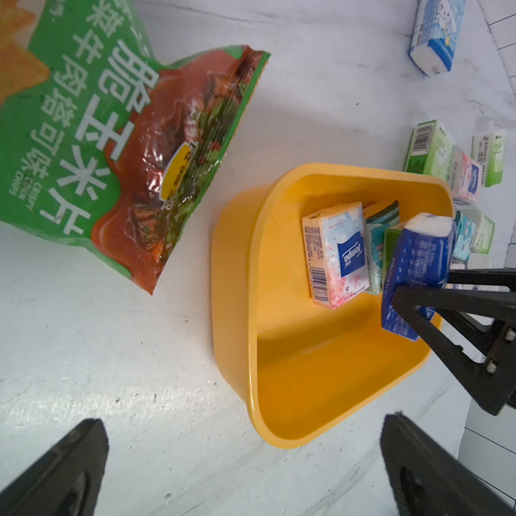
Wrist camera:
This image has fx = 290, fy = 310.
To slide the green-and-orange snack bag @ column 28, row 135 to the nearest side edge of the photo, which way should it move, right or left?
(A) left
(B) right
A
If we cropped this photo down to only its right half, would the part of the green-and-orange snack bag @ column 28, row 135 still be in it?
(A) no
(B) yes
A
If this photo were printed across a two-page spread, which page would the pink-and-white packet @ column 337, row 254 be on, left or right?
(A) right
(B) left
A
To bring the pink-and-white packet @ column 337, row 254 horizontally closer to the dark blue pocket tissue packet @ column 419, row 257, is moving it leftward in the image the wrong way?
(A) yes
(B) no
A
